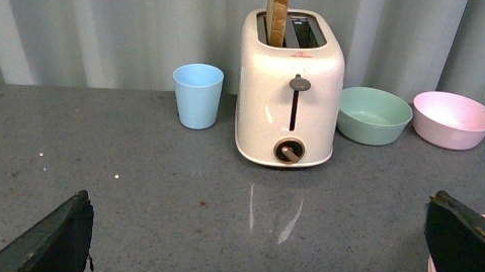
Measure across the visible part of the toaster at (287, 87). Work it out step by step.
Actual size ≈ 12.7 cm
Opposite edges: (239, 84), (340, 92)
Apparent size = √((340 - 239)² + (92 - 84)²) = 101 px
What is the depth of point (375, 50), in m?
0.711
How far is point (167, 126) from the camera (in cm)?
65.7
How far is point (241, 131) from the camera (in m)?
0.558
